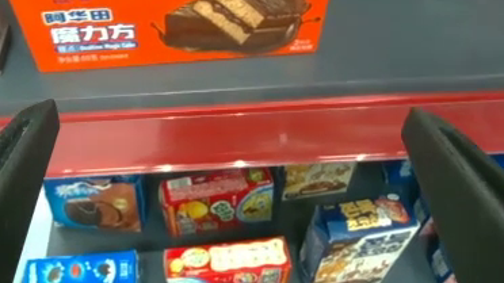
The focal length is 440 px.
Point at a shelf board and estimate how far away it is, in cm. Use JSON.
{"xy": [480, 10], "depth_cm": 28.0}
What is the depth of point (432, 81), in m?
0.241
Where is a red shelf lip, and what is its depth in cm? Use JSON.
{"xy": [335, 127], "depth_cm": 24.5}
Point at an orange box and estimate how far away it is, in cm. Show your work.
Location: (236, 270)
Endpoints: (167, 278), (290, 265)
Span in the image = sqrt((290 - 167)**2 + (278 - 265)**2) = 124 px
True span ~ 14.0 cm
Distance from the camera = focal length * true span / span in the image = 440 * 14.0 / 124 = 49.7 cm
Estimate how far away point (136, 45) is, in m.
0.248
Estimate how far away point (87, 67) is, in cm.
25.7
